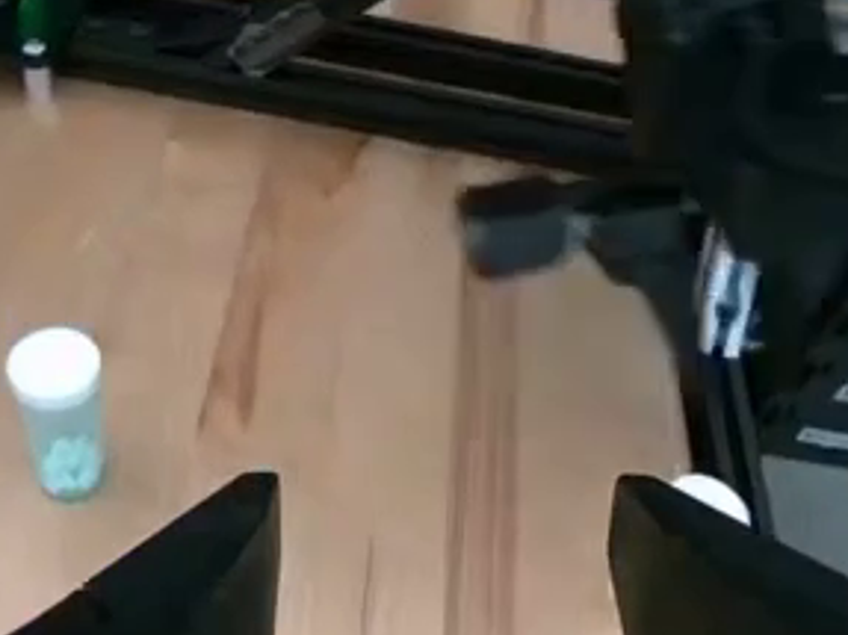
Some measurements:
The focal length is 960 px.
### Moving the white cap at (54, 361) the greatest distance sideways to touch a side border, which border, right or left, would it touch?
right

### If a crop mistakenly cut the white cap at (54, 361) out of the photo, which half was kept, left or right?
right

